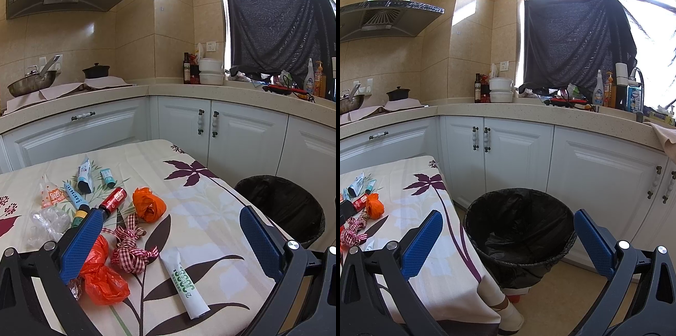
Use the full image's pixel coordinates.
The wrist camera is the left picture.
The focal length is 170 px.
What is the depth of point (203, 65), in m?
1.016
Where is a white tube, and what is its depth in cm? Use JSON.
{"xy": [189, 283], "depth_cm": 14.0}
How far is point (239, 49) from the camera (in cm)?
100.3
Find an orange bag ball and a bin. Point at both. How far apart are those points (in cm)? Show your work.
Orange bag ball: pixel (148, 203), depth ≈ 22.6 cm
Bin: pixel (283, 204), depth ≈ 43.4 cm
Offset in the image plane ≈ 39.3 cm
Depth offset = 43.4 − 22.6 = 20.8 cm
Total distance = √(offset in the image plane² + depth offset²) = √(39.3² + 20.8²) = 44.5 cm
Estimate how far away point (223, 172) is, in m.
0.783
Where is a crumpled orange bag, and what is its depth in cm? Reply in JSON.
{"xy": [101, 274], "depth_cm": 12.7}
